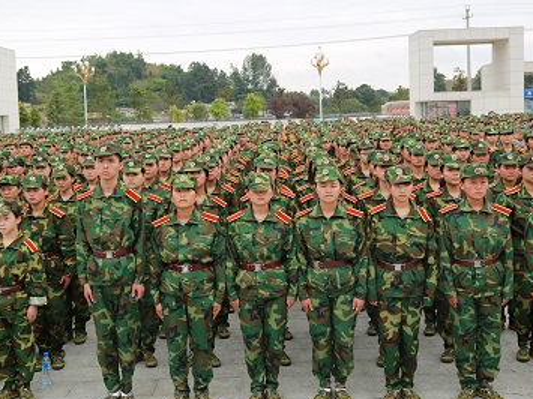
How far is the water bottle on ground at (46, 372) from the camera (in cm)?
573.8
